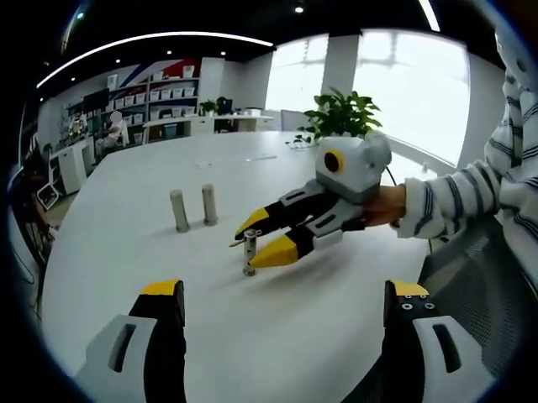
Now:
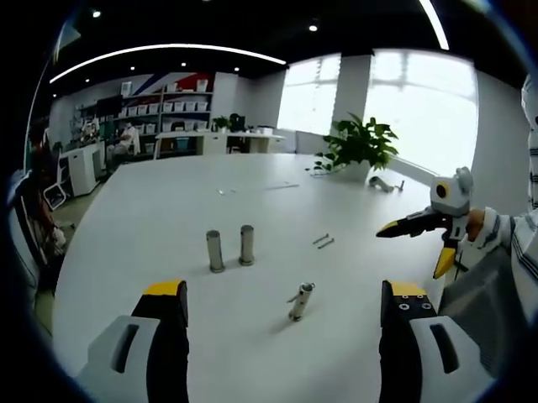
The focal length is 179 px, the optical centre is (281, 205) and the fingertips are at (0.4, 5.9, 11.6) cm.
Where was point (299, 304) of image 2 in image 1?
[247, 253]
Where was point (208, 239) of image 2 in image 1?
[172, 200]
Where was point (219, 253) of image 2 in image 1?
[183, 213]
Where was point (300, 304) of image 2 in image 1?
[247, 252]
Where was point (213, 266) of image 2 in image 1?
[179, 227]
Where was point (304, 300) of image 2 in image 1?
[250, 248]
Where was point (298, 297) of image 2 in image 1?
[244, 245]
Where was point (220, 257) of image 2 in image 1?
[185, 217]
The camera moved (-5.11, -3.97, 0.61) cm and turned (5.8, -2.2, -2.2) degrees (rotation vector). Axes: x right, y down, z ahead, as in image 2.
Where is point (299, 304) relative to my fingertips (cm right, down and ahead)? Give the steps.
In image 1: (247, 253)
Lens distortion: too large to triangulate
Estimated depth: about 17.5 cm
Right of the camera: about 2.0 cm
Down from the camera: about 10.9 cm
Offset = (right, down, depth) - fingertips = (2.0, 10.9, 17.5) - (0.4, 5.9, 11.6) = (1.6, 5.0, 5.9) cm
Between the fingers? no
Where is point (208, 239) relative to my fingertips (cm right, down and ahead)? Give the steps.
In image 1: (172, 200)
Lens distortion: too large to triangulate
Estimated depth: about 22.1 cm
Right of the camera: about -9.6 cm
Down from the camera: about 4.6 cm
Offset = (right, down, depth) - fingertips = (-9.6, 4.6, 22.1) - (0.4, 5.9, 11.6) = (-10.0, -1.3, 10.5) cm
Between the fingers? no
